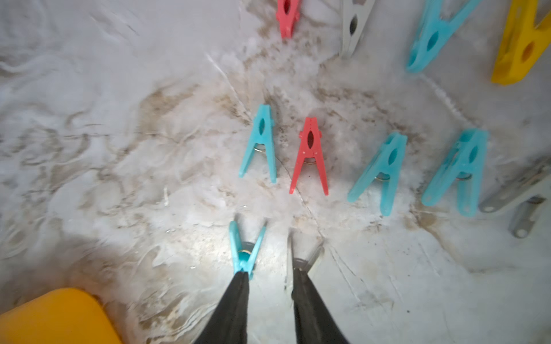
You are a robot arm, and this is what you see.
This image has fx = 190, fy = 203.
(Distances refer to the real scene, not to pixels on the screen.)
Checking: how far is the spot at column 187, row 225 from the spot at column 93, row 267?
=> I get 11.6 centimeters.
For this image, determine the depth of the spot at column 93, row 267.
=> Roughly 19.7 centimeters.
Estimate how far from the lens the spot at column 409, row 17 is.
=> That's 13.2 centimeters.
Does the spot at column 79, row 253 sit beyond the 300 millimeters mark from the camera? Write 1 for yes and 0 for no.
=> 0
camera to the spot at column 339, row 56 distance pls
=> Approximately 14.1 centimeters.
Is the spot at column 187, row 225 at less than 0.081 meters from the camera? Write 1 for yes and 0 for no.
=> 0
